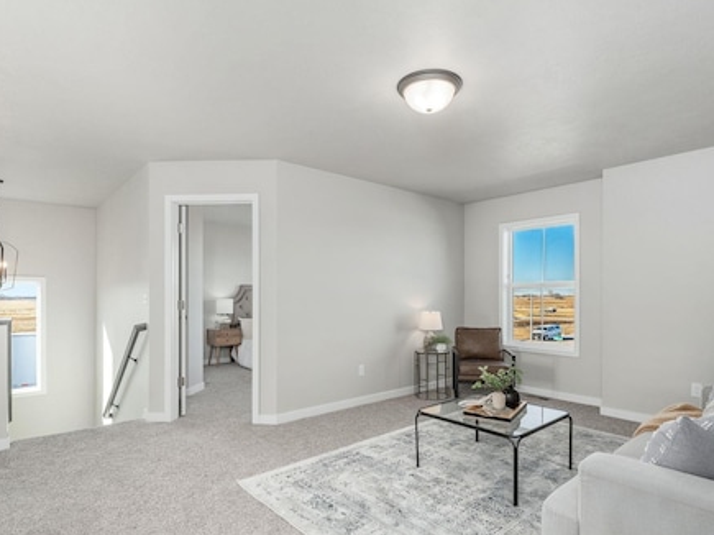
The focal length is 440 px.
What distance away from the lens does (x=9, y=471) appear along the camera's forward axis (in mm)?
3120

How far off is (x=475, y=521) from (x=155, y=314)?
3483mm

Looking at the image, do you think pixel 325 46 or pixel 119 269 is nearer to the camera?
pixel 325 46

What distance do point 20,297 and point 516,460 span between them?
22.4ft

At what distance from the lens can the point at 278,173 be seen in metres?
4.41

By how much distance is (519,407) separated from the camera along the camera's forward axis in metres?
3.10

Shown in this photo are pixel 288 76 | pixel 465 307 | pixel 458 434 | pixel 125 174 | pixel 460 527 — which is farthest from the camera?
pixel 465 307

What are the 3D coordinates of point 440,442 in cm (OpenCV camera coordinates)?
(72, 150, 362)

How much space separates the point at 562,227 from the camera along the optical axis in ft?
17.4

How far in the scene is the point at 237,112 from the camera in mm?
3254

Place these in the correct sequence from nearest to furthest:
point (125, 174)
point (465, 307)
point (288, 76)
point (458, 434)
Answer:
point (288, 76) → point (458, 434) → point (125, 174) → point (465, 307)

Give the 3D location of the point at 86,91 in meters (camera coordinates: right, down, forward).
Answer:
(-1.72, -1.11, 2.94)

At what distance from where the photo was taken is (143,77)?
9.07 ft

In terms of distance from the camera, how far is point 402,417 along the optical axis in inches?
172

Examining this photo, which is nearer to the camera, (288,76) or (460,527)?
(460,527)

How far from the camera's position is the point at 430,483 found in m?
2.83

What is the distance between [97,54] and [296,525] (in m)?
2.80

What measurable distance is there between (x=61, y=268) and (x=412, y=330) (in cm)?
509

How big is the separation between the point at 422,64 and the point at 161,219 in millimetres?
3045

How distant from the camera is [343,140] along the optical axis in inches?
150

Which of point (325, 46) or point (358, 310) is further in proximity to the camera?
point (358, 310)

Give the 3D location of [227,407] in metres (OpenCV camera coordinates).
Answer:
(-1.46, 1.60, 4.91)

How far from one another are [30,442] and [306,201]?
3241mm
